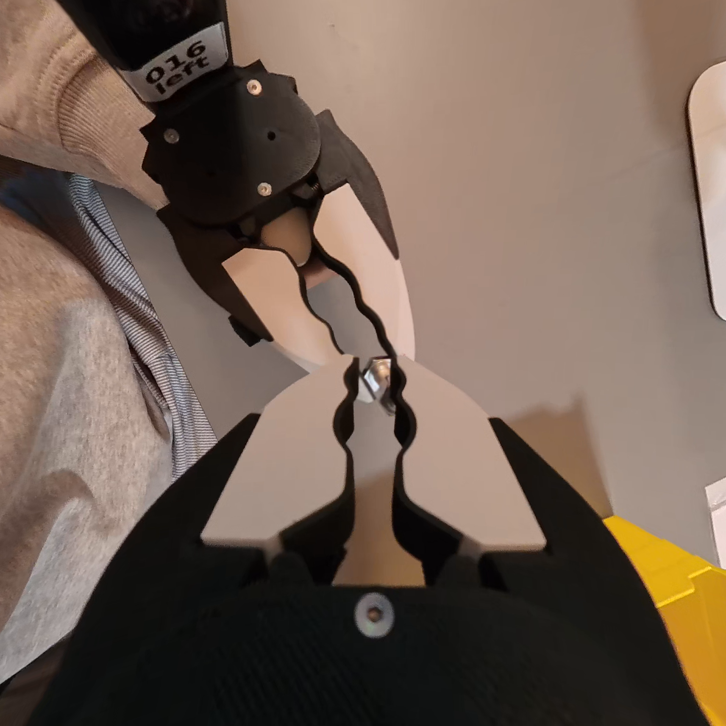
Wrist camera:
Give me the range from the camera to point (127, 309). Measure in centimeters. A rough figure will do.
33 centimeters

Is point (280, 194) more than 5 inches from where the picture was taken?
Yes

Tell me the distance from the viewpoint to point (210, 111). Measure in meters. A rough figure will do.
0.15 meters

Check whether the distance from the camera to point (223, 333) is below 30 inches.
Yes

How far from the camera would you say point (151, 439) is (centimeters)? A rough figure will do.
29 centimeters

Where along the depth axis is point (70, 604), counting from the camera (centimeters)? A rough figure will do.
25 centimeters

